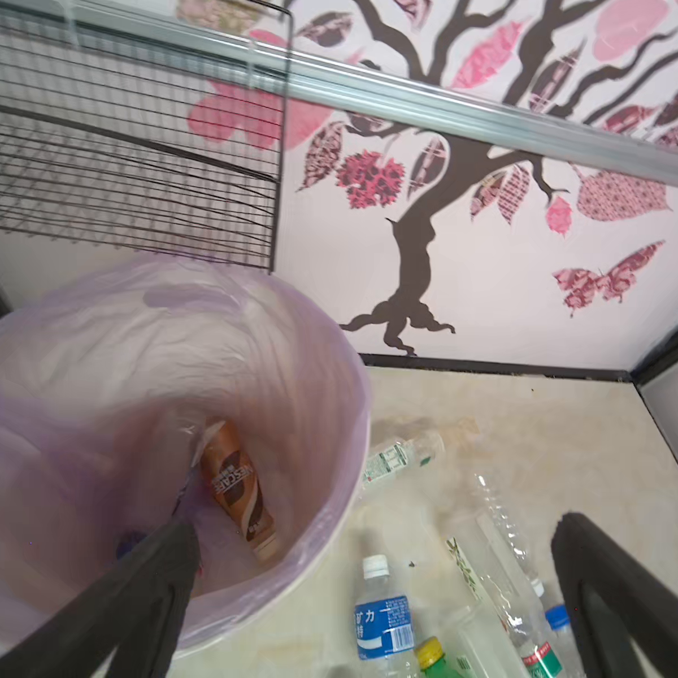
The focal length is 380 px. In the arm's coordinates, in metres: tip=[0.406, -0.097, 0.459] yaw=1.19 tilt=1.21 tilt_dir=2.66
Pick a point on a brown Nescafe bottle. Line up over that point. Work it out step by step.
Brown Nescafe bottle: pixel (235, 487)
Where the gripper would land: (271, 655)
Offset right in the picture ~ -0.068 m
Offset up in the picture ~ 0.138 m
Picture right, in the arm's axes = (cos(yaw), sin(yaw)) = (cos(1.19), sin(1.19)) = (0.372, 0.928)
Picture up, in the arm's axes = (-sin(yaw), cos(yaw)) = (-0.928, 0.372)
Move = offset right * picture right + offset up * picture up = -0.068 * (0.372, 0.928) + 0.138 * (-0.928, 0.372) = (-0.153, -0.012) m
New position = tip + move = (0.406, -0.097) + (-0.153, -0.012) = (0.253, -0.109) m
Distance to move = sqrt((-0.153)**2 + (-0.012)**2) = 0.153 m
Already lined up (within 0.02 m)? 0.153 >= 0.02, so no
